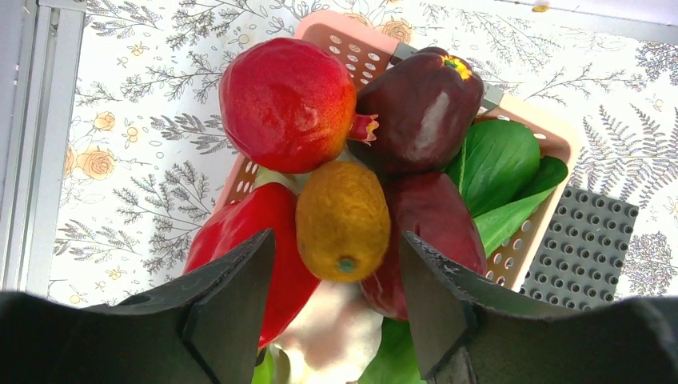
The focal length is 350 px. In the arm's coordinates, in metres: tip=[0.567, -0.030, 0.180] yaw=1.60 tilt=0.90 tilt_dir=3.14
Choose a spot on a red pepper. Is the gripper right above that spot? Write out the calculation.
Red pepper: pixel (265, 211)
Where the gripper would land: (329, 221)
Error right in the image ≈ -0.036 m
Error up in the image ≈ 0.011 m
Image right, in the arm's axes = (cos(yaw), sin(yaw)) = (cos(1.60), sin(1.60)) = (-0.029, 1.000)
Image up, in the arm's axes = (-sin(yaw), cos(yaw)) = (-1.000, -0.029)
Move = error right * image right + error up * image up = -0.036 * (-0.029, 1.000) + 0.011 * (-1.000, -0.029) = (-0.010, -0.036) m
New position = tip + move = (0.567, -0.030) + (-0.010, -0.036) = (0.557, -0.066) m
Length of the move = sqrt((-0.010)^2 + (-0.036)^2) = 0.037 m
Lined up (within 0.02 m)? 0.037 >= 0.02, so no
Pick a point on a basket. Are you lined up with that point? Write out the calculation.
Basket: pixel (363, 48)
Where the gripper would land: (329, 221)
Error right in the image ≈ 0.022 m
Error up in the image ≈ 0.123 m
Image right, in the arm's axes = (cos(yaw), sin(yaw)) = (cos(1.60), sin(1.60)) = (-0.029, 1.000)
Image up, in the arm's axes = (-sin(yaw), cos(yaw)) = (-1.000, -0.029)
Move = error right * image right + error up * image up = 0.022 * (-0.029, 1.000) + 0.123 * (-1.000, -0.029) = (-0.124, 0.018) m
New position = tip + move = (0.567, -0.030) + (-0.124, 0.018) = (0.443, -0.012) m
Length of the move = sqrt((-0.124)^2 + 0.018^2) = 0.125 m
Lined up (within 0.02 m)? 0.125 >= 0.02, so no
